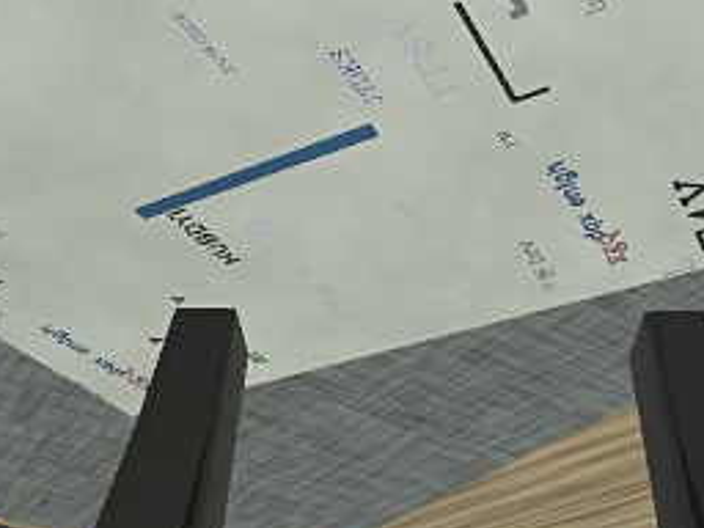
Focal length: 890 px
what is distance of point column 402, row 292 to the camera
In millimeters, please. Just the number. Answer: 273
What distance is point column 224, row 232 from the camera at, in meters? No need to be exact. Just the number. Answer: 0.25
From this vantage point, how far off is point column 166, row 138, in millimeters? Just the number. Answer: 220
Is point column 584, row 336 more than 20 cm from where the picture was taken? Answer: yep
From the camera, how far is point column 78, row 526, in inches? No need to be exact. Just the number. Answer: 18
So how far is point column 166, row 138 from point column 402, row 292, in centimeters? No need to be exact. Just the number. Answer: 9
